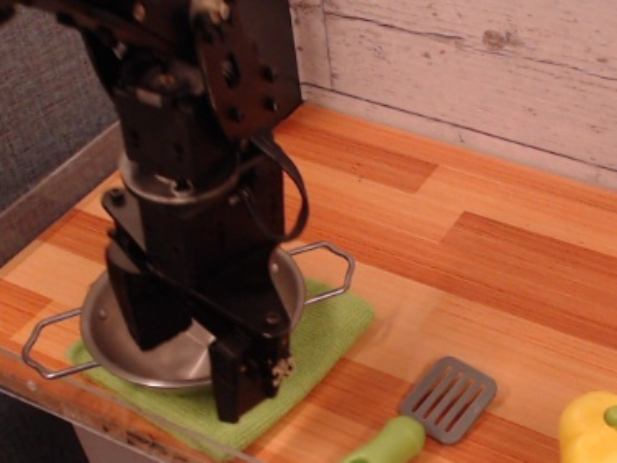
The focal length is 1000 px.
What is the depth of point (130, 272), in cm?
39.1
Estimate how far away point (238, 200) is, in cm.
35.2
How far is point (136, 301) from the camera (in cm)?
40.4
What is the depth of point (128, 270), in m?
0.39
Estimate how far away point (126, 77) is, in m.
0.31
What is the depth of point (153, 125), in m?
0.32
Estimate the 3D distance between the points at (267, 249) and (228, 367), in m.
0.05
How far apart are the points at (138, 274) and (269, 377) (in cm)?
7.4
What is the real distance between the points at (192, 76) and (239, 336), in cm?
9.7
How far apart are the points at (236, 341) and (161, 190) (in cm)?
6.5
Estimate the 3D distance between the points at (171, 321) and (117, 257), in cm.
4.6
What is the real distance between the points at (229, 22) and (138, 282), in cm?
13.9
